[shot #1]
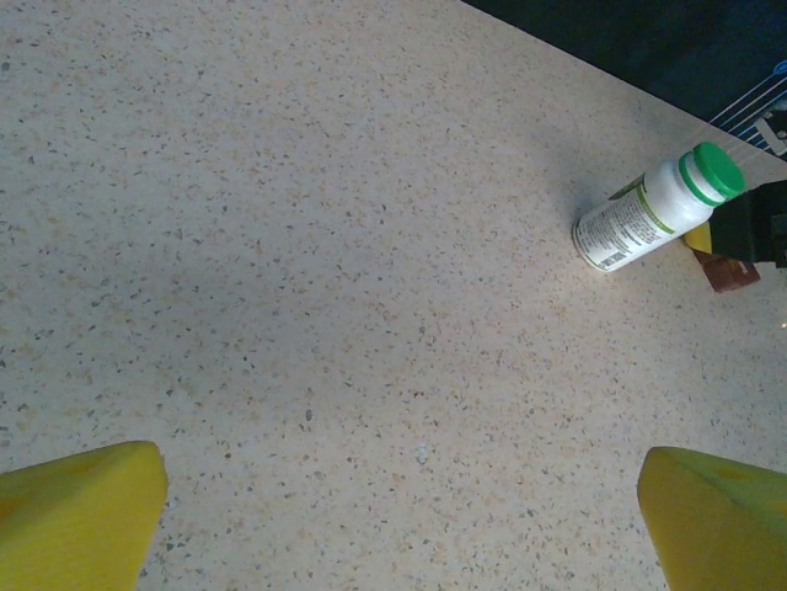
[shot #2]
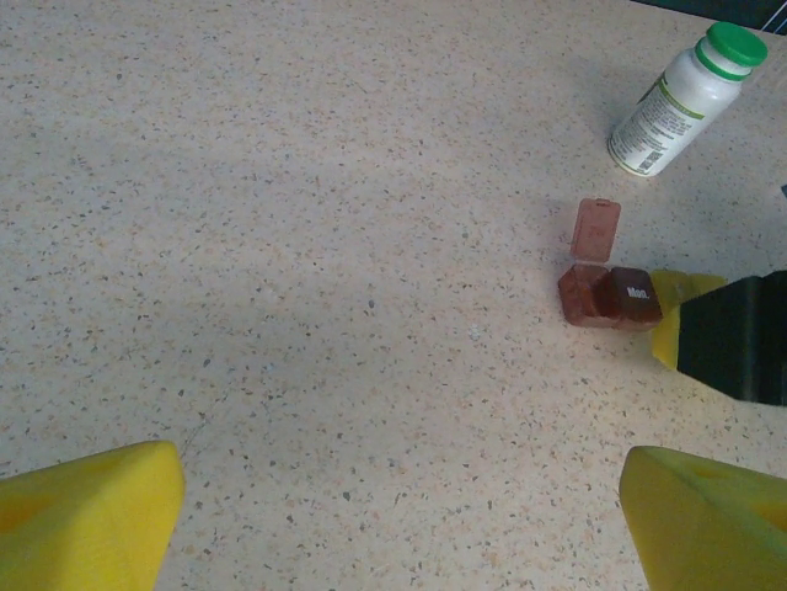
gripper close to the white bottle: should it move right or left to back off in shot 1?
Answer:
left
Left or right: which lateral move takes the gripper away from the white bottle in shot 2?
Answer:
left
